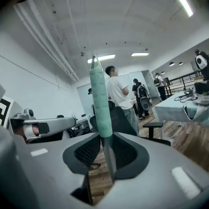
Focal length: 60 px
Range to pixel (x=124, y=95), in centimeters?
roughly 100.5 centimeters

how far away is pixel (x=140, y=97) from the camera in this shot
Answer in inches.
roughly 73.2 inches

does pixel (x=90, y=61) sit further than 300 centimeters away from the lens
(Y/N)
N

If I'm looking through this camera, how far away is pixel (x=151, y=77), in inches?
roughly 135.1 inches

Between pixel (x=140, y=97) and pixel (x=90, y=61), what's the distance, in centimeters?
roughly 230.8 centimeters

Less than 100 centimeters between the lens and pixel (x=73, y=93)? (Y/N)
N

